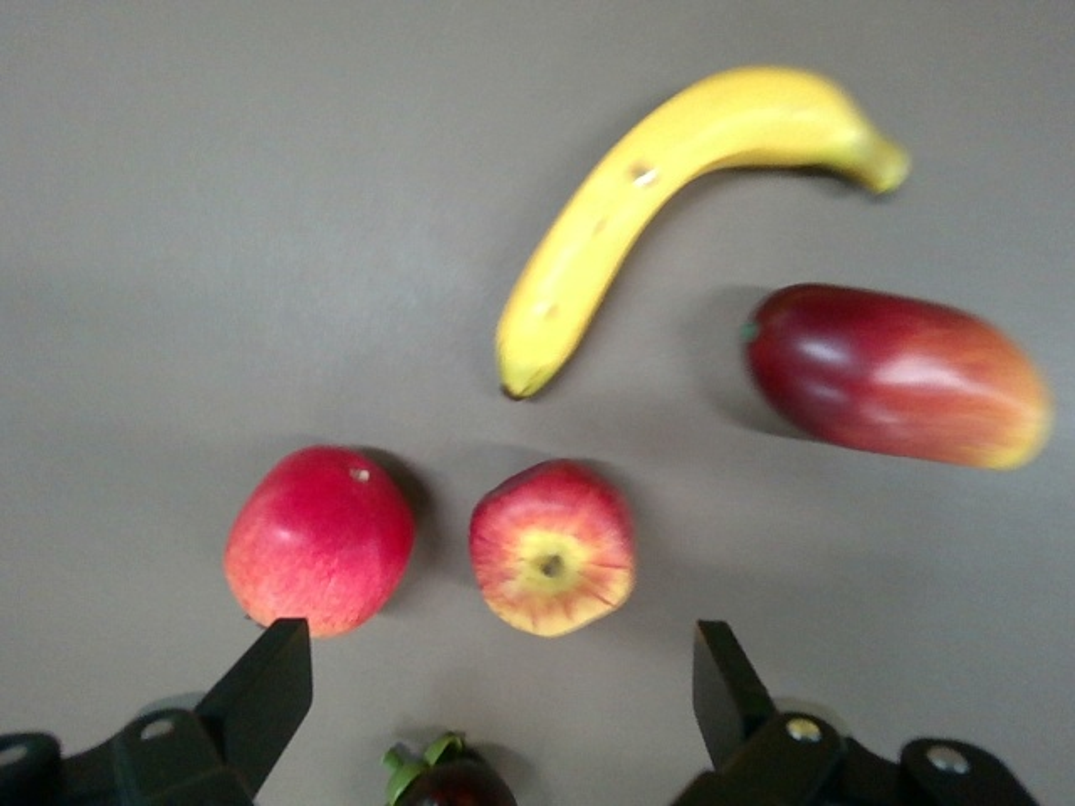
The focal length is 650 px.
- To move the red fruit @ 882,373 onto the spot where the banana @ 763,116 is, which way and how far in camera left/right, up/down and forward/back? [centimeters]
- 3.8 cm left, then 10.4 cm up, then 1.9 cm forward
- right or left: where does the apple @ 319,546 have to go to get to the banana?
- right
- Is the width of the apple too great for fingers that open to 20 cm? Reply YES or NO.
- NO
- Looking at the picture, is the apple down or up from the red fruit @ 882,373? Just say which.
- down
